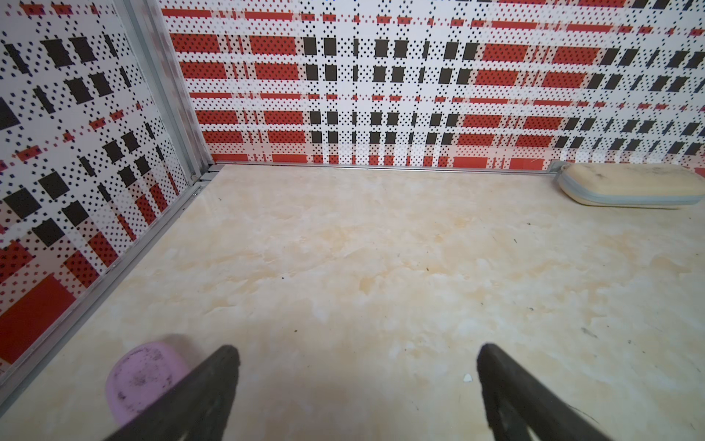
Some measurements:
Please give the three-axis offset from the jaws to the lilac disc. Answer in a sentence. The three-part move needed to put the fingertips on the lilac disc is 0.137 m to the left, 0.070 m down and 0.037 m forward.
